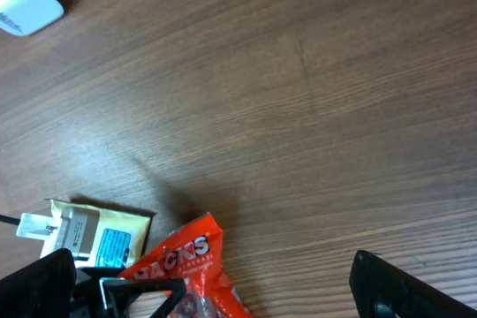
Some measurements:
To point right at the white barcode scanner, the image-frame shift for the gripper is up.
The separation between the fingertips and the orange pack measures 8.3 inches.
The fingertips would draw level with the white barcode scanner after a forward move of 13.0 inches.
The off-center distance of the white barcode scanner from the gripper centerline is 9.6 inches left.
